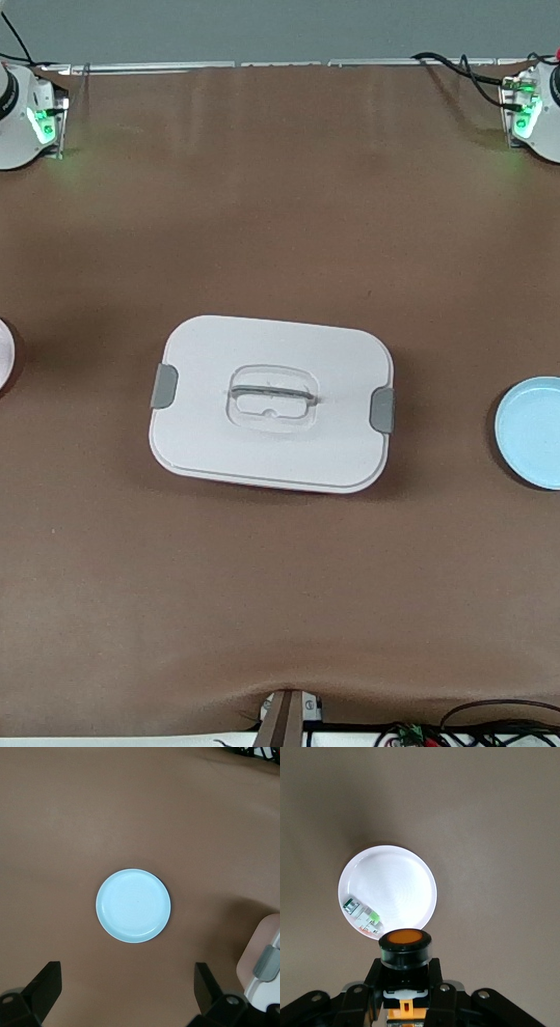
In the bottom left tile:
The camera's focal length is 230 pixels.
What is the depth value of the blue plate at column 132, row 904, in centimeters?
57.0

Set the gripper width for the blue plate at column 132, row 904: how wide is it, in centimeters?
18.7

